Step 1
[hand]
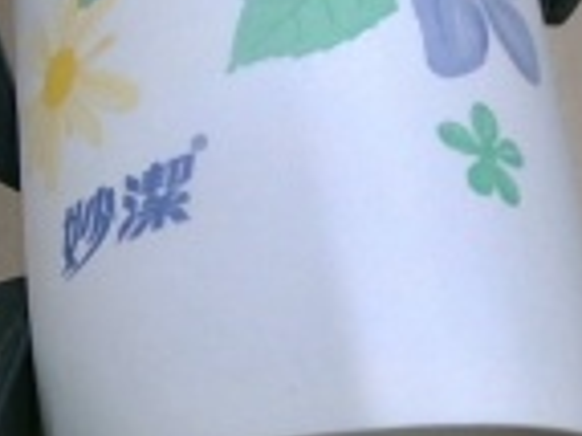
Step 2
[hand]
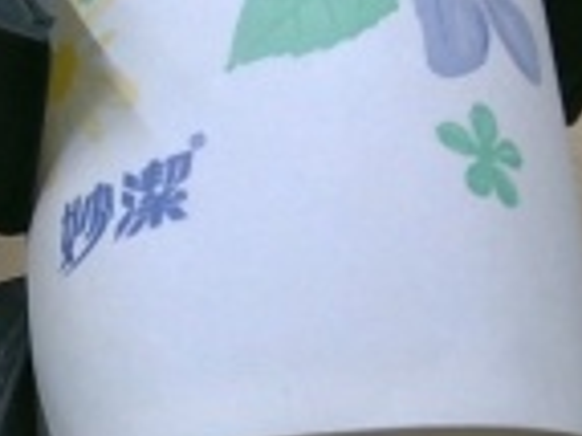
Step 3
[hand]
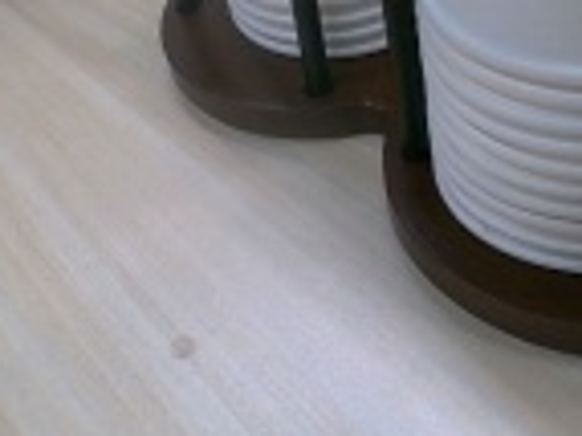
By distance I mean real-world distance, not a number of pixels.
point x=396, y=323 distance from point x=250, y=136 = 7.7cm
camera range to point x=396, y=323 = 19.8cm
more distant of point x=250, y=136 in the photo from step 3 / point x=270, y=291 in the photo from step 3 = Point x=250, y=136 in the photo from step 3
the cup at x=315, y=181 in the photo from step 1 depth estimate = 6.2cm
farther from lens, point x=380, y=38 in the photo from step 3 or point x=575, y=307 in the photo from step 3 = Point x=380, y=38 in the photo from step 3
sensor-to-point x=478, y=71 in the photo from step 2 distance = 6.7cm
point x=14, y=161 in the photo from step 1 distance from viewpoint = 10.5cm
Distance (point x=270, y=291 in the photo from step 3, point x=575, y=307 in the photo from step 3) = 6.9cm
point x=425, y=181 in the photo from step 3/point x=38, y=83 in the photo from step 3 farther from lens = Point x=38, y=83 in the photo from step 3
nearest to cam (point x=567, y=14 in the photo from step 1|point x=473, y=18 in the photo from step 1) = Point x=473, y=18 in the photo from step 1
